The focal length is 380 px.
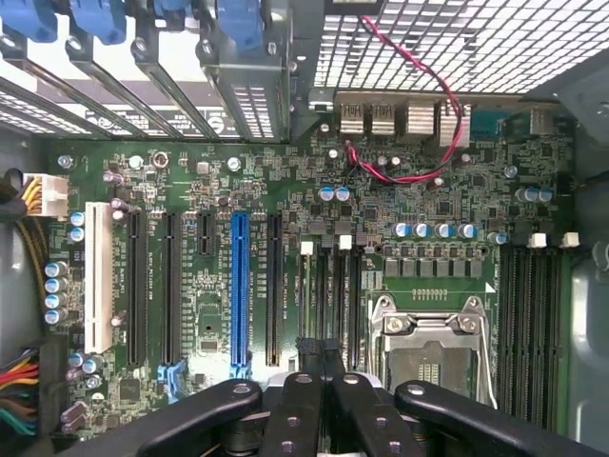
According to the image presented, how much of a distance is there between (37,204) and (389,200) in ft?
0.644

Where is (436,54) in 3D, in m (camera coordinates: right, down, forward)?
(0.054, -0.072, 0.150)

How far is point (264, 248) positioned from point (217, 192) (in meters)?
0.044

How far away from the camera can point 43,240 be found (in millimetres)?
216

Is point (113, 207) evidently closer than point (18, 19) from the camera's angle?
No

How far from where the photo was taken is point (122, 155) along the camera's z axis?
22.3 centimetres

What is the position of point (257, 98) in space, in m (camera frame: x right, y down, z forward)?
(-0.018, -0.053, 0.146)

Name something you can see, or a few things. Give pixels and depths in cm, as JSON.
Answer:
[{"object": "open metal socket", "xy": [432, 347], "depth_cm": 22.8}]

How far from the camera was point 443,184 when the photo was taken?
0.753 feet

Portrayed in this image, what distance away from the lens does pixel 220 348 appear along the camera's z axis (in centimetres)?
22.7

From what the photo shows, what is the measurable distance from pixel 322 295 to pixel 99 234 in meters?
0.133

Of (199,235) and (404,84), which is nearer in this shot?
(404,84)

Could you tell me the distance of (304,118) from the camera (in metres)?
0.220

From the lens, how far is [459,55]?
150 mm

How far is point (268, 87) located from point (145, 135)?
113 millimetres

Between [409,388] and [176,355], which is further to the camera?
[176,355]

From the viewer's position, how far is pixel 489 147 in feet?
0.759

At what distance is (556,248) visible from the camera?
8.68 inches
